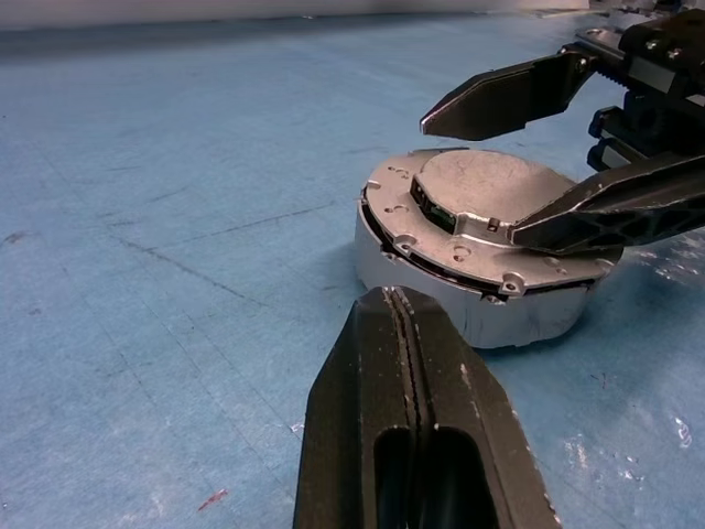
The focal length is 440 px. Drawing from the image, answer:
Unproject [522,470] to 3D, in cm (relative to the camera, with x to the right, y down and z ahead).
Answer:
(2.2, 2.6, 5.6)

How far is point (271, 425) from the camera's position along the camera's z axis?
12.7 cm

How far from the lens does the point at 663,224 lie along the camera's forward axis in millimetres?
135

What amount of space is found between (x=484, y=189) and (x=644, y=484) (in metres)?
0.102

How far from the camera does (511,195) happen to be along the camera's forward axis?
0.153 meters

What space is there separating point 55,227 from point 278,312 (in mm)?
115

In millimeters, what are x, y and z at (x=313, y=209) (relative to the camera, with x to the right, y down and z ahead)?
(-19, -30, 220)

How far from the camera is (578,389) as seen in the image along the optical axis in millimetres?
145

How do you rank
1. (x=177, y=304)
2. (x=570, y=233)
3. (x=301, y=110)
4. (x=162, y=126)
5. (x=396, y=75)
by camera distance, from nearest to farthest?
(x=570, y=233) → (x=177, y=304) → (x=162, y=126) → (x=301, y=110) → (x=396, y=75)

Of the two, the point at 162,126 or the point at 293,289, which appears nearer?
the point at 293,289

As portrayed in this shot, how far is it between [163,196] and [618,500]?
221 mm

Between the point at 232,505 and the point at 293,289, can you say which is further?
the point at 293,289

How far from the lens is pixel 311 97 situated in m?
0.356

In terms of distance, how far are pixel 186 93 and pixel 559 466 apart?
350 millimetres

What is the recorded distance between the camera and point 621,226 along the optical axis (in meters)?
0.133

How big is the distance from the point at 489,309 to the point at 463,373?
71mm

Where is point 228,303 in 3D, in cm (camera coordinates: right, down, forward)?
(-4.6, 1.3, 16.3)

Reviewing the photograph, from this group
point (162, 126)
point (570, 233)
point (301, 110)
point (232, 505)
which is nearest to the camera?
point (232, 505)

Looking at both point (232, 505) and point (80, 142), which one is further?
point (80, 142)

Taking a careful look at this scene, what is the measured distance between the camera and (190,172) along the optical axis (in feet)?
0.790

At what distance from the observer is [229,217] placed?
0.209 m

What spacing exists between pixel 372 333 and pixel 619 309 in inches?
5.85

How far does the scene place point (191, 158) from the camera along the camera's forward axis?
0.254m
